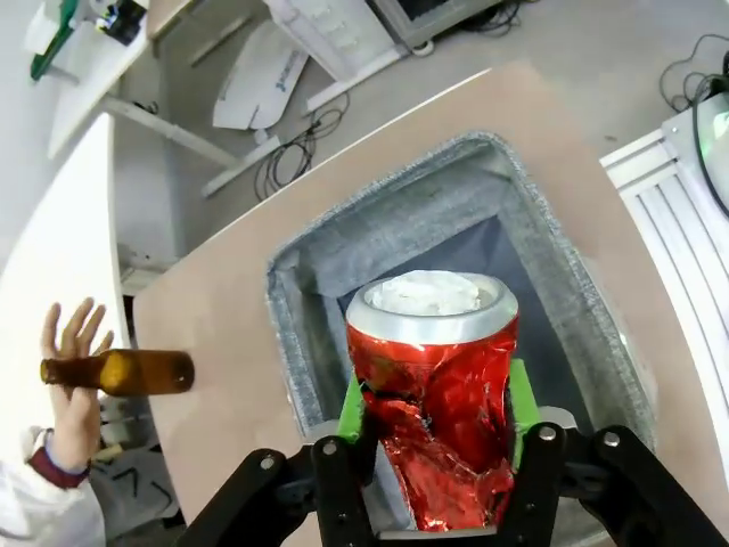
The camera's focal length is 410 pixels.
Give the depth of pixel (89,82) relative to the camera.
a. 4.37 m
b. 2.17 m
c. 1.07 m
Answer: c
is the camera less than 1 m away from pixel (392,116)
a. No
b. Yes
Answer: a
distance from camera to the crushed red metal can located at (439,457)?
a. 0.22 m
b. 0.11 m
Answer: b
Determine the distance from pixel (185,413) to the crushed red metal can located at (439,457).
a. 0.10 m
b. 0.44 m
c. 0.93 m
d. 0.21 m
Answer: b
Guess how far pixel (183,39) is from the lens.
a. 6.30 m
b. 3.76 m
c. 2.25 m
d. 1.34 m
Answer: c
Estimate the distance between the camera and pixel (367,370).
a. 0.11 m
b. 0.17 m
Answer: a
